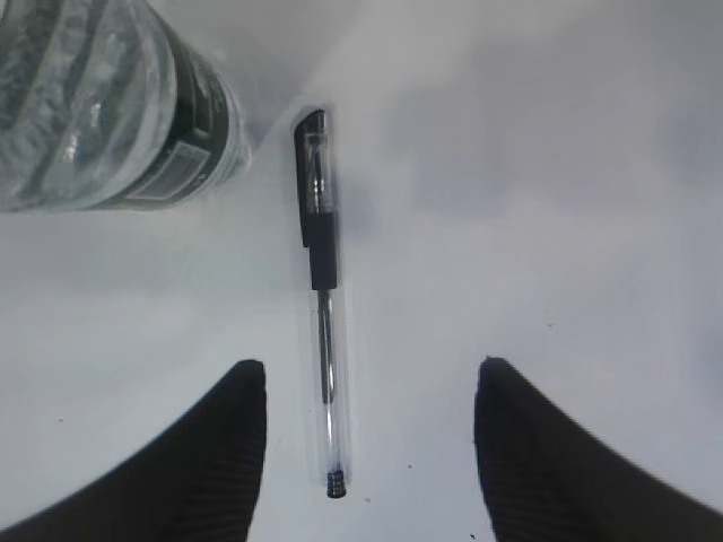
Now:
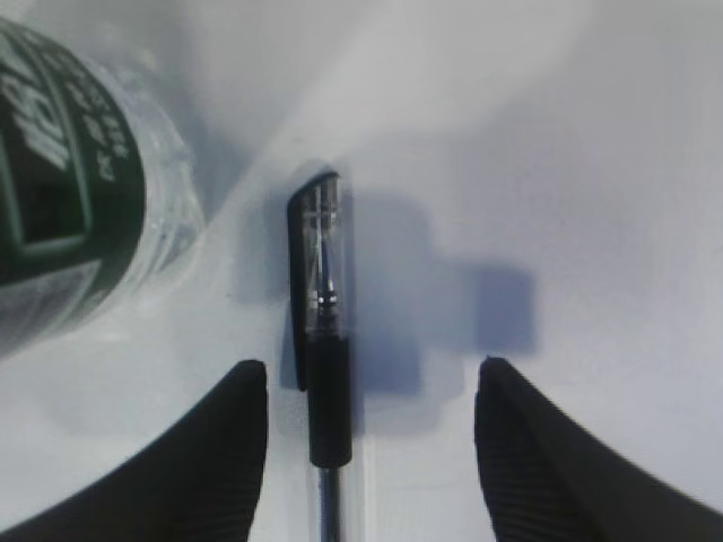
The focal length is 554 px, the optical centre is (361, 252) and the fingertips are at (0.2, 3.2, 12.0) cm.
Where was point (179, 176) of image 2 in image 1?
[238, 127]
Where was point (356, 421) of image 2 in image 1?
[339, 266]
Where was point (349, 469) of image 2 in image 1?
[336, 297]
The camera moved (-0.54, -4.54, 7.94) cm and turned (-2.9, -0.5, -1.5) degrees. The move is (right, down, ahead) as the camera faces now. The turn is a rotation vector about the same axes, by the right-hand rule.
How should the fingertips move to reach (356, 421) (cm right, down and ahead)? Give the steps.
Match in image 1: (339, 266)
Lens distortion: small
Corrected for the turn = (339, 266) rotated by (2.9, 0.5, 1.5) degrees = (344, 237)
Shift in y = 237 - 421 = -184 px
Pixels from centre = 237 - 252 = -15 px
Depth = (focal length · move down - pixels from centre · move ahead) / shift = (554 · (-4.54) - (-15) · 7.94) / (-184) = (-2515.16 - (-119.1)) / (-184) = -2396.06 / (-184) = 13.0 cm
Right of the camera = (x - centre x) · depth / focal length = (356 - 361) · 13.0 / 554 = -0.1 cm
Down from the camera = (y - centre y) · depth / focal length = (421 - 252) · 13.0 / 554 = 4.0 cm
From the fingertips = (right, down, depth) - fingertips = (-0.1, 4.0, 13.0) - (0.2, 3.2, 12.0) = (-0.3, 0.8, 1.0) cm
Between the fingers? maybe
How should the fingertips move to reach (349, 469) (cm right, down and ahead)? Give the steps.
Match in image 1: (336, 297)
Lens distortion: small
Corrected for the turn = (336, 297) rotated by (2.9, 0.5, 1.5) degrees = (340, 268)
Shift in y = 268 - 469 = -201 px
Pixels from centre = 268 - 252 = 16 px
Depth = (focal length · move down - pixels from centre · move ahead) / shift = (554 · (-4.54) - 16 · 7.94) / (-201) = (-2515.16 - 127.04) / (-201) = -2642.2 / (-201) = 13.1 cm
Right of the camera = (x - centre x) · depth / focal length = (349 - 361) · 13.1 / 554 = -0.3 cm
Down from the camera = (y - centre y) · depth / focal length = (469 - 252) · 13.1 / 554 = 5.1 cm
From the fingertips = (right, down, depth) - fingertips = (-0.3, 5.1, 13.1) - (0.2, 3.2, 12.0) = (-0.5, 1.9, 1.1) cm
Between the fingers? no
